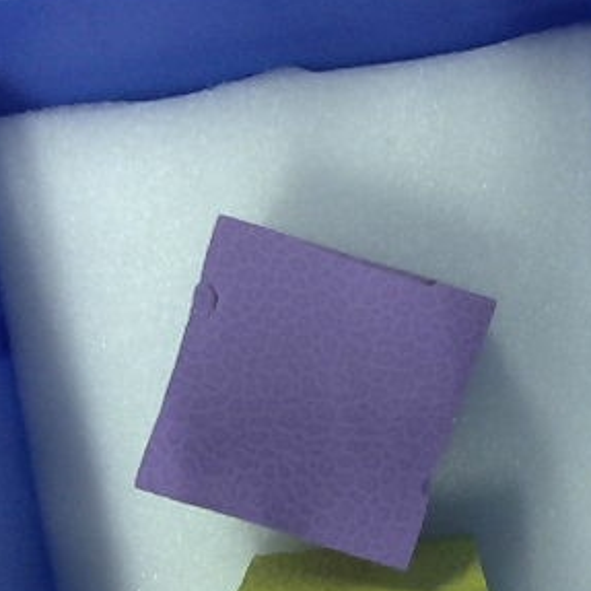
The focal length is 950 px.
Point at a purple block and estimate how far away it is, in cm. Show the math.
Pixel: (316, 388)
Edges: (180, 351), (449, 435)
Size in pixels = √((449 - 180)² + (435 - 351)²) = 282 px
Actual size ≈ 6.0 cm
Depth = focal length · actual size / size in pixels = 950 · 6.0 / 282 = 20.2 cm
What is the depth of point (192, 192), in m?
0.253
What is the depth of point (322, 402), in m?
0.203
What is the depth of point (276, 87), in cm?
25.3
